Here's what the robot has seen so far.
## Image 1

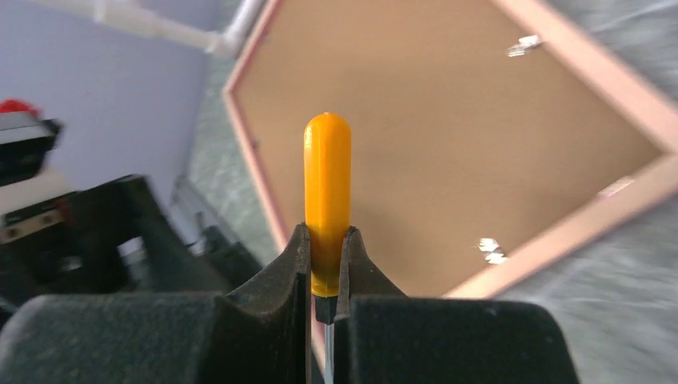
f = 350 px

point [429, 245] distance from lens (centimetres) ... 27.7
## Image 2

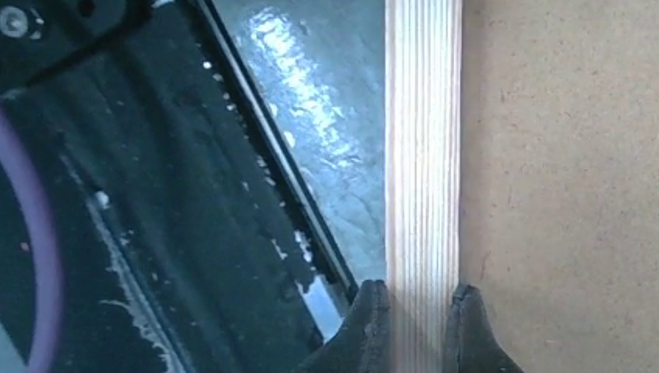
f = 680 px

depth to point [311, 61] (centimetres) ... 22.8
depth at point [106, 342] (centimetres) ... 25.5
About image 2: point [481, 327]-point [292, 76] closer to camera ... point [481, 327]
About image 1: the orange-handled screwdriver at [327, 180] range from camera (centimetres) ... 12.5
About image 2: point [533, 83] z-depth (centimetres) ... 19.5
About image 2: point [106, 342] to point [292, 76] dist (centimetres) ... 11.6
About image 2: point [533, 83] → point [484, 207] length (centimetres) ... 4.1
